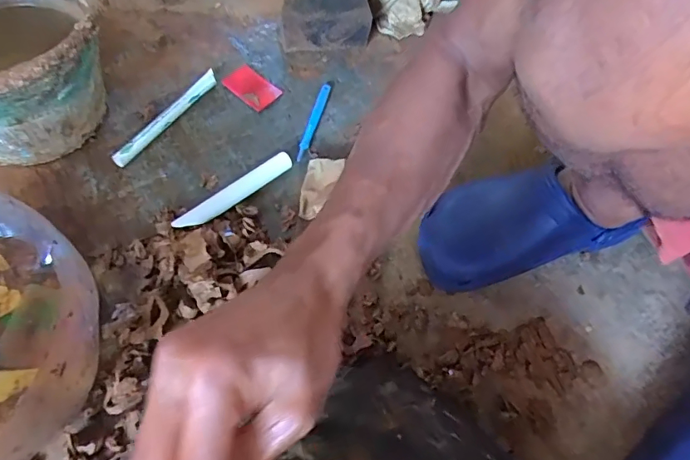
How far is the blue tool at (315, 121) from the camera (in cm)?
60.2
